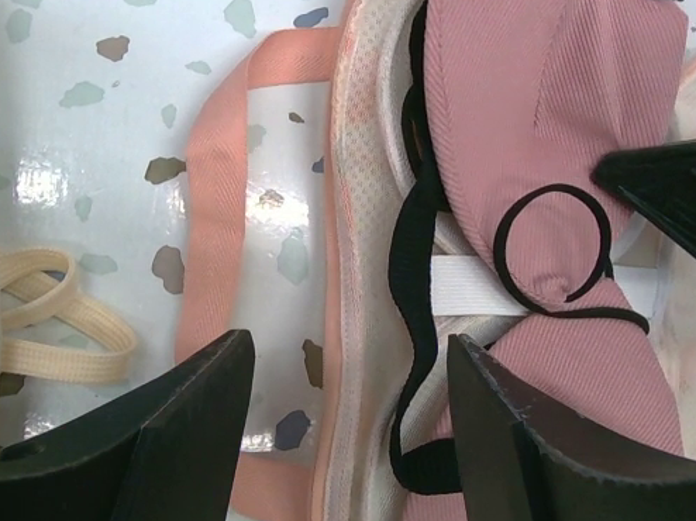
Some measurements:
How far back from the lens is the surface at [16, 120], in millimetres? 179 millimetres
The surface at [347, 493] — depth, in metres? 0.187 metres
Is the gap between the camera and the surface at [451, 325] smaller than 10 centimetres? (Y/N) N
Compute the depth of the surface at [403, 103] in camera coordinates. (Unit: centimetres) 20.2 centimetres
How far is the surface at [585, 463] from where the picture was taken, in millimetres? 63 millimetres
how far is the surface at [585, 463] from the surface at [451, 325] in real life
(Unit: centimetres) 14.2 centimetres
